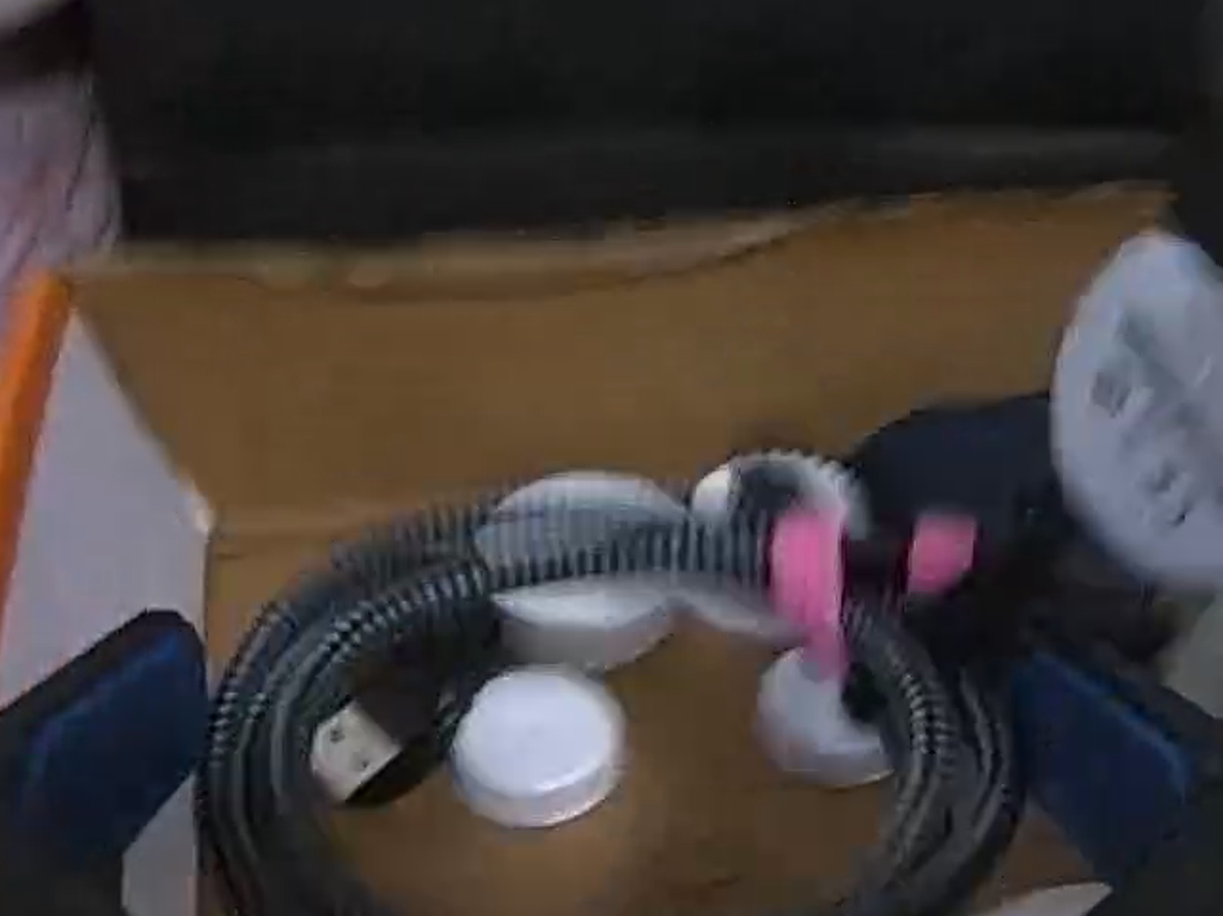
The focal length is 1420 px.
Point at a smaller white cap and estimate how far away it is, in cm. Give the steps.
Pixel: (535, 752)
Edge pixels: (451, 749), (622, 749)
Size in the image = 622 − 451 = 171 px
True size ≈ 2.9 cm
Distance = focal length × true size / size in the image = 1420 × 2.9 / 171 = 24.1 cm
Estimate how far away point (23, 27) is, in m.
0.295
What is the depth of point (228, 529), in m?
0.279
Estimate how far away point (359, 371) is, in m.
0.269
